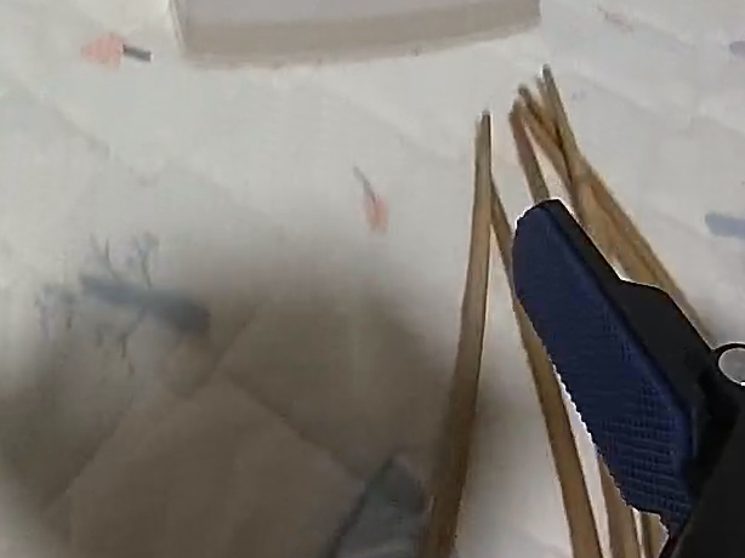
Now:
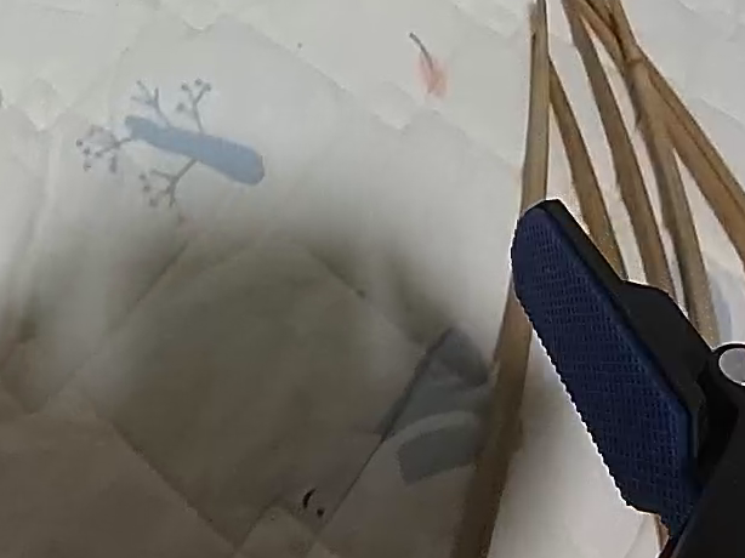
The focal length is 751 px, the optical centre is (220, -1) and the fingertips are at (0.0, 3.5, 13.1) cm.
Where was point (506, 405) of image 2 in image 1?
[442, 523]
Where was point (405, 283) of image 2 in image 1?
[346, 420]
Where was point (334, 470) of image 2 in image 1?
out of view
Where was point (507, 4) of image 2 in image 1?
[453, 125]
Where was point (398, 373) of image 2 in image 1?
[338, 506]
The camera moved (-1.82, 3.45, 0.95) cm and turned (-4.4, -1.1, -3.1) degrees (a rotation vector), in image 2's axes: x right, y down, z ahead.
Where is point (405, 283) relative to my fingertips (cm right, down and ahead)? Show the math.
Same point in image 1: (346, 420)
Lens distortion: too large to triangulate
Estimated depth ≈ 20.4 cm
Right of the camera ≈ 5.4 cm
Down from the camera ≈ 8.3 cm
Offset = (right, down, depth) - fingertips = (5.4, 8.3, 20.4) - (0.0, 3.5, 13.1) = (5.4, 4.8, 7.3) cm
Would closing now pinch that exact spot? no
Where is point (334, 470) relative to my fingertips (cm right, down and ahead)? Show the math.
Same point in image 1: out of view, so can't triangulate
Estimated depth ≈ 15.9 cm
Right of the camera ≈ 2.8 cm
Down from the camera ≈ 11.8 cm
Offset = (right, down, depth) - fingertips = (2.8, 11.8, 15.9) - (0.0, 3.5, 13.1) = (2.8, 8.3, 2.8) cm
Would closing now pinch that exact spot? no
